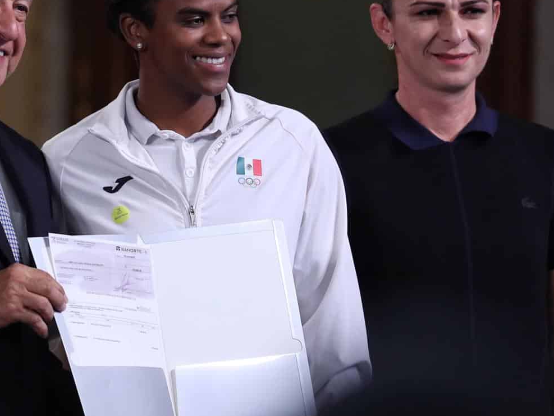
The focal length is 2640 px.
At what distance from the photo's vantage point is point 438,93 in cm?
522

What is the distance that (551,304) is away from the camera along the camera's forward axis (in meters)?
5.27

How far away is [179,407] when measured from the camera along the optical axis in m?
4.28

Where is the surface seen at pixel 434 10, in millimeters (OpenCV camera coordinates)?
(307, -384, 5144)

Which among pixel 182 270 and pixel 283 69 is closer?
pixel 182 270

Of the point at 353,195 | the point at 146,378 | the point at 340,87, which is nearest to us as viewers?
the point at 146,378

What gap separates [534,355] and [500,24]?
230 inches

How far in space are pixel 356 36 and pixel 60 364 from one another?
6.69 meters

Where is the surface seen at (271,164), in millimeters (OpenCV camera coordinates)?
(-10, -78, 4728)

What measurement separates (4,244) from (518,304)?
1.25 m

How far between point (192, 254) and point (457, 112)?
1.03 m

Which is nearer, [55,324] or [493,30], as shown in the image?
[55,324]

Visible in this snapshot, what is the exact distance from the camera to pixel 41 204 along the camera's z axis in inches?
175

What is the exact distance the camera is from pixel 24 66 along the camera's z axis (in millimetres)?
9808

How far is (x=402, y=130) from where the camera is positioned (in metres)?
5.23

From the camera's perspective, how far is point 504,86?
419 inches

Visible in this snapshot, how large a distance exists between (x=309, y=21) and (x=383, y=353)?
20.1ft

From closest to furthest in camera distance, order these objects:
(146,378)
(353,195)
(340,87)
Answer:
(146,378) → (353,195) → (340,87)

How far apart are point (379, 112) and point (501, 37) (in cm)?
543

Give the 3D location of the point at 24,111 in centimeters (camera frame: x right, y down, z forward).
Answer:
(-95, -36, 996)

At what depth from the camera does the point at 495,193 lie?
511 centimetres

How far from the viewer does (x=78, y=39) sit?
1075 cm
